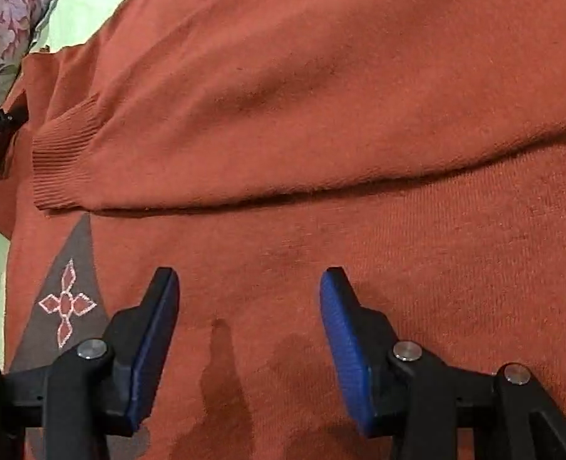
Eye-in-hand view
I'm trying to figure out how much farther back the rust-orange sweater near column 377, row 116 is than the spot at pixel column 547, row 330. Any idea?

The camera's distance to the rust-orange sweater near column 377, row 116 is greater than its distance to the spot at pixel column 547, row 330 by 4.5 cm.

I'm trying to figure out how much farther back the spot at pixel column 257, row 174 is than the spot at pixel column 293, row 367. Any idea?

The camera's distance to the spot at pixel column 257, row 174 is greater than its distance to the spot at pixel column 293, row 367 by 2.6 cm.

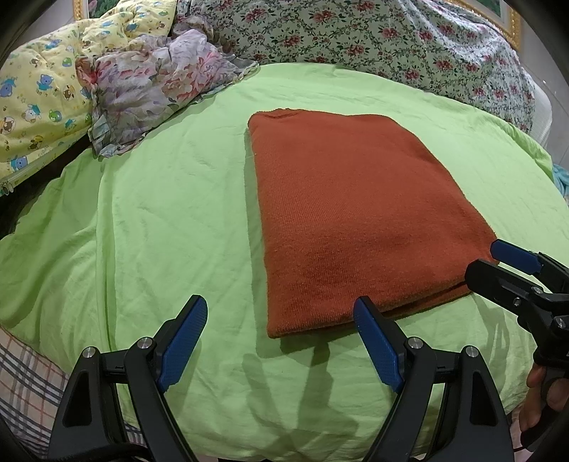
I'm trying to figure out how much farther back the spot at pixel column 246, row 87 is than the plain rust-orange sweater near column 356, row 213. Any idea?

The camera's distance to the spot at pixel column 246, row 87 is greater than its distance to the plain rust-orange sweater near column 356, row 213 by 24.1 cm.

I'm trying to figure out how much farther back the spot at pixel column 120, row 143 is than the lime-green sheet near column 160, row 220. Any idea?

The camera's distance to the spot at pixel column 120, row 143 is greater than its distance to the lime-green sheet near column 160, row 220 by 10.6 cm.

